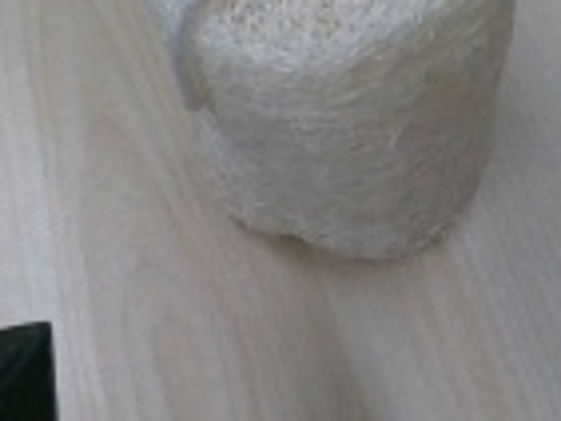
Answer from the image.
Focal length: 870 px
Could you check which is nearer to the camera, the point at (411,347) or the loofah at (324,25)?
loofah at (324,25)
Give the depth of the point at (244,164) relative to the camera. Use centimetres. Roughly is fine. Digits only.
15
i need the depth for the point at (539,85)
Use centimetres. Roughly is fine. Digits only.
20
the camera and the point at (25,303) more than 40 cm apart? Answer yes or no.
no
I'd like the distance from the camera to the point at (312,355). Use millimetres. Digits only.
185
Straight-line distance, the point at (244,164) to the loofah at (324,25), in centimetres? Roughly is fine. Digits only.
5
